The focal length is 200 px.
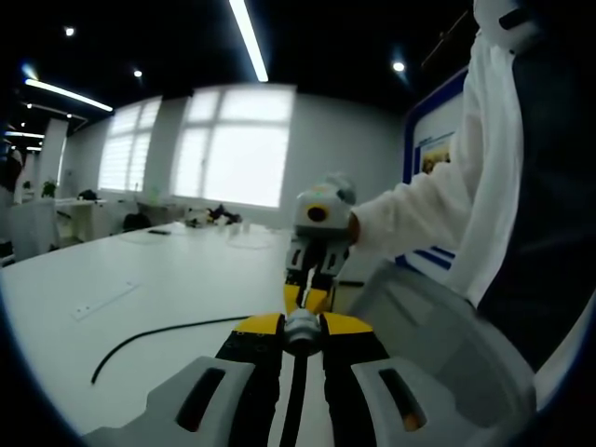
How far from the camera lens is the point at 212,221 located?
5.523ft

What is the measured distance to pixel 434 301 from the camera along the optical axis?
9.28 inches

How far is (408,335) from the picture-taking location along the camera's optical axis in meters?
0.24

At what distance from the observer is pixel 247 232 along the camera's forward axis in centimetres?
158.4

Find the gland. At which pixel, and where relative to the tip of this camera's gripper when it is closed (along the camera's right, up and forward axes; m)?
[301,328], offset (-0.003, 0.005, -0.023)

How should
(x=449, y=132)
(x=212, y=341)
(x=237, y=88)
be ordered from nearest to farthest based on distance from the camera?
(x=212, y=341) → (x=449, y=132) → (x=237, y=88)

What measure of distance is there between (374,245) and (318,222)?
0.434ft

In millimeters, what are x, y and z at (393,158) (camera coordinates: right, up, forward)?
(1249, 905, 2357)

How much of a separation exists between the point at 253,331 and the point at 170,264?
791mm

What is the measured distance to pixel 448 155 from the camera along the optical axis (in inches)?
55.63

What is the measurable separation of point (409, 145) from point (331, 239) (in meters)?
2.58

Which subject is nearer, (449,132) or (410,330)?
(410,330)

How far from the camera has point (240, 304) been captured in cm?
51.5

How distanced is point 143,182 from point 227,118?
173.2 cm

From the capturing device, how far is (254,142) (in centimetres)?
238.5

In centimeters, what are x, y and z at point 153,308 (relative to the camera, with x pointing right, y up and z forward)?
(-38.4, -21.5, 37.1)

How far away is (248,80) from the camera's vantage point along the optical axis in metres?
2.25
